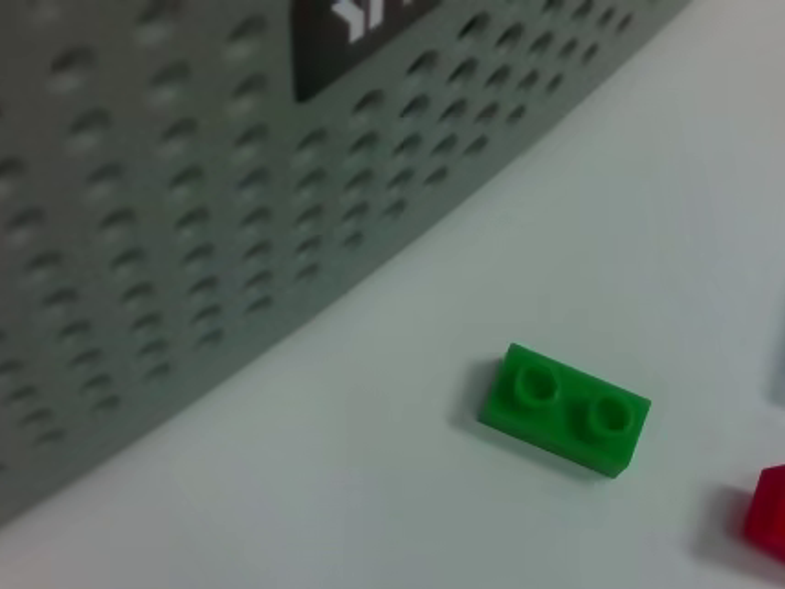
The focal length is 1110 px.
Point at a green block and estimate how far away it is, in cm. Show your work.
Location: (565, 408)
Endpoints: (494, 382), (636, 442)
Apparent size = sqrt((636 - 494)^2 + (442 - 382)^2) = 154 px
Physical size: about 3.1 cm
Distance = focal length * physical size / apparent size = 1110 * 3.1 / 154 = 22.3 cm
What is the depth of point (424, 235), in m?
0.244
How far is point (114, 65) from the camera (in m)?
0.112
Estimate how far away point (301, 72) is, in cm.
13.8
